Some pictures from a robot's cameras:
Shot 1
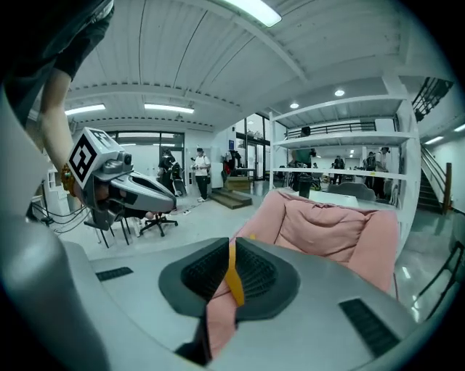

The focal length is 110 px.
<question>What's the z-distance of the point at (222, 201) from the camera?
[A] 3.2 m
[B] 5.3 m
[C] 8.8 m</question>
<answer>A</answer>
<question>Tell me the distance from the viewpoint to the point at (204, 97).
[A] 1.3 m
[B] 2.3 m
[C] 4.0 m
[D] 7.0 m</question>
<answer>B</answer>
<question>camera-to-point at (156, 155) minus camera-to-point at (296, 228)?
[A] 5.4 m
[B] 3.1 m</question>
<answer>B</answer>
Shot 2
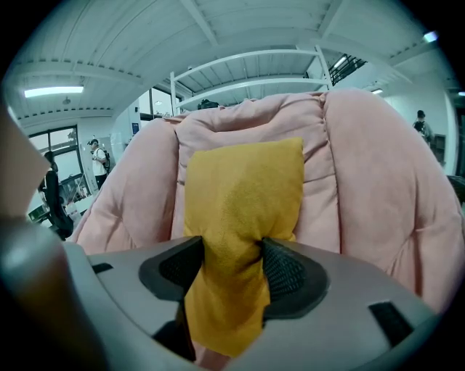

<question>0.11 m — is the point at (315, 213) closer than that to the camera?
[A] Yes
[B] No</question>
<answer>B</answer>
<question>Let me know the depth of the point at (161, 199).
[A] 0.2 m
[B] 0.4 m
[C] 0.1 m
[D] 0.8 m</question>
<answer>A</answer>
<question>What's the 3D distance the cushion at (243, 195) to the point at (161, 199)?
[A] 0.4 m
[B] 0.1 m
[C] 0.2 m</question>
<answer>C</answer>
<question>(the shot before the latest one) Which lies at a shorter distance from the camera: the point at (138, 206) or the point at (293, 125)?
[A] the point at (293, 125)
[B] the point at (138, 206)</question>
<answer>B</answer>
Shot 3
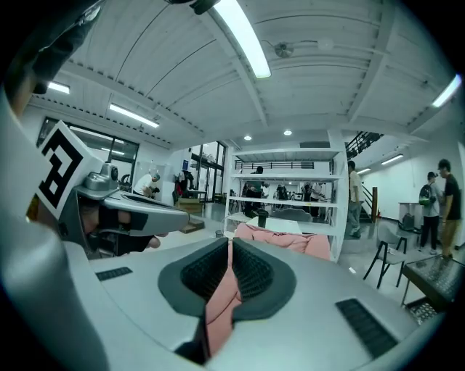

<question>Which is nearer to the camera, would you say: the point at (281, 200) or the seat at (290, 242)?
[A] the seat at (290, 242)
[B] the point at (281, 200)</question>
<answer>A</answer>
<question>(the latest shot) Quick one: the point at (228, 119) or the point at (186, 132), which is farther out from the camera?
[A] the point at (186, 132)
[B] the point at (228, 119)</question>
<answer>A</answer>
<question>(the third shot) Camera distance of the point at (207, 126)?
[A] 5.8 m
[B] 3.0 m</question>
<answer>B</answer>
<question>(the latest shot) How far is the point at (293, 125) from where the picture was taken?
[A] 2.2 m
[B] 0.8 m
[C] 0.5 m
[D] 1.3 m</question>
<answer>A</answer>
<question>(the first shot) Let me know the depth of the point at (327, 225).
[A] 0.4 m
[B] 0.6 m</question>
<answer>A</answer>
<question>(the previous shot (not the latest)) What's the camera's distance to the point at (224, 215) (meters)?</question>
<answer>0.1 m</answer>
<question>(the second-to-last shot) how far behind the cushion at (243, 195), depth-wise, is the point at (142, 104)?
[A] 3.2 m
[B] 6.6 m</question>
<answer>A</answer>
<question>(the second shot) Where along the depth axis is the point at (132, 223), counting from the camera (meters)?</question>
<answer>0.2 m</answer>
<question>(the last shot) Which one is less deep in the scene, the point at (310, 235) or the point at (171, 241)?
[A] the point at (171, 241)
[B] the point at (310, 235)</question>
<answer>B</answer>
